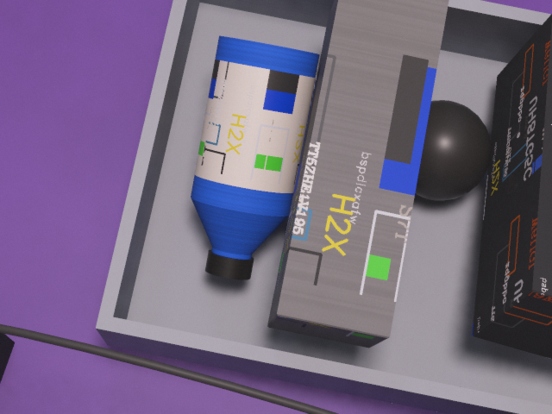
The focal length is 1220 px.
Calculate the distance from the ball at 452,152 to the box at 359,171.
Roughly 9.1 cm in a straight line.

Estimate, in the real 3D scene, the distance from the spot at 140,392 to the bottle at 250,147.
About 18.2 cm, straight-line.

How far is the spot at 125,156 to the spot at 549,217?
I get 29.9 cm.

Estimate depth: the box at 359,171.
I'd say 71.2 cm.

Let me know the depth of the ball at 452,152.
The depth is 77.5 cm.

